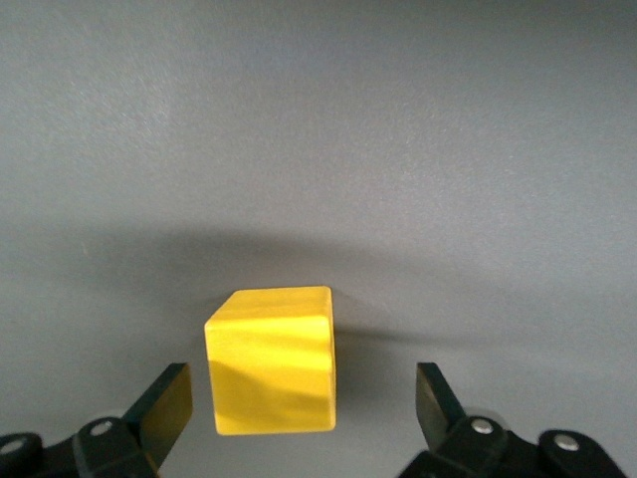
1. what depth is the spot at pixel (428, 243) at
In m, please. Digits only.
0.196
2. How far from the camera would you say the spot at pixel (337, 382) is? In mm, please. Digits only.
206
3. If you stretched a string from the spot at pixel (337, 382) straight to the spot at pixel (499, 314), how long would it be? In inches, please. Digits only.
3.6
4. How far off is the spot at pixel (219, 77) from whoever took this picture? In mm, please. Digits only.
187
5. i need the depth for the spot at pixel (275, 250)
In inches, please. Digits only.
7.8
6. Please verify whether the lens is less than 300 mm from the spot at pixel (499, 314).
Yes
